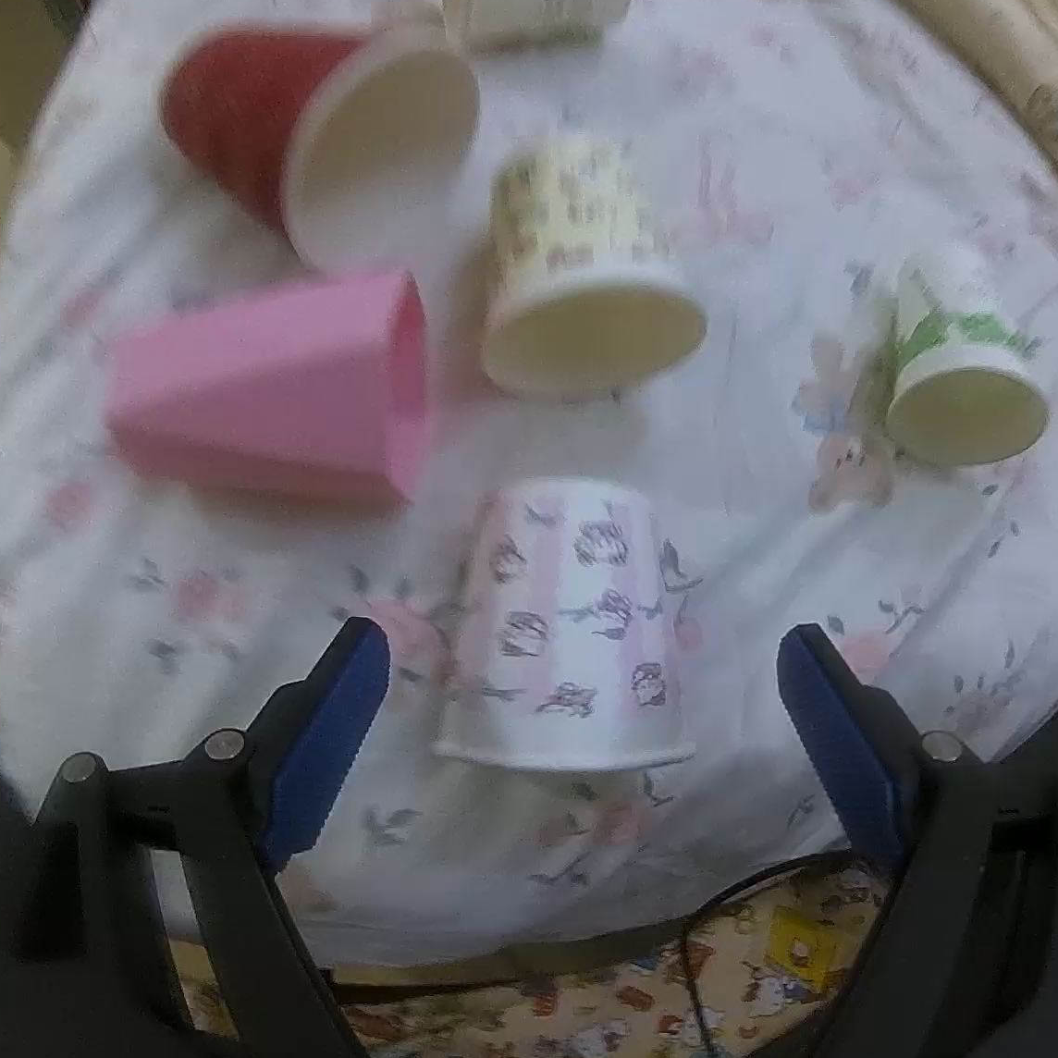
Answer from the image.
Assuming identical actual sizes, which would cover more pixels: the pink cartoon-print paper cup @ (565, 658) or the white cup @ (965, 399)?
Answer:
the pink cartoon-print paper cup
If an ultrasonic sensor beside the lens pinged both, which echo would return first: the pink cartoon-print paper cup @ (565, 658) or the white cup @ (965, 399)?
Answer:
the pink cartoon-print paper cup
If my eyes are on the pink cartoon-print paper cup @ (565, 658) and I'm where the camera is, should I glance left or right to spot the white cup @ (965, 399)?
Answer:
right
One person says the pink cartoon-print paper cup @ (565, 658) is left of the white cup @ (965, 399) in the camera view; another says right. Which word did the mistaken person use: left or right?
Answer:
right
